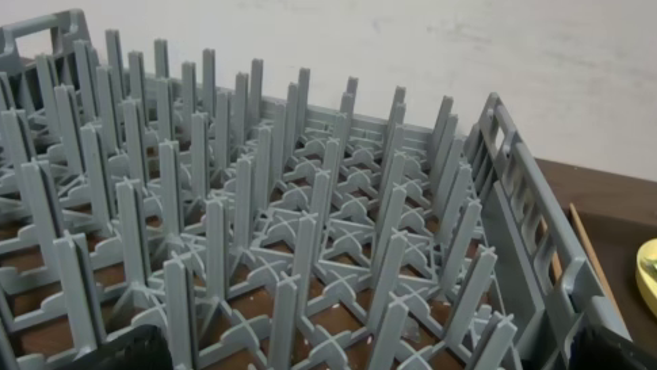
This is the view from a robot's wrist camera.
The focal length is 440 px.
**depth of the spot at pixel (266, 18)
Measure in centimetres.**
56.2 cm

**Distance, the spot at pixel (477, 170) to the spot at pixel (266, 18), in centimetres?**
32.0 cm

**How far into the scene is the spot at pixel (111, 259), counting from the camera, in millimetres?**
317 mm

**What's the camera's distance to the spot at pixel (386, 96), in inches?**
23.1 in

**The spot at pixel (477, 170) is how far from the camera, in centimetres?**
48.2 cm

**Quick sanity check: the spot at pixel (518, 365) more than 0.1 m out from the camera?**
yes

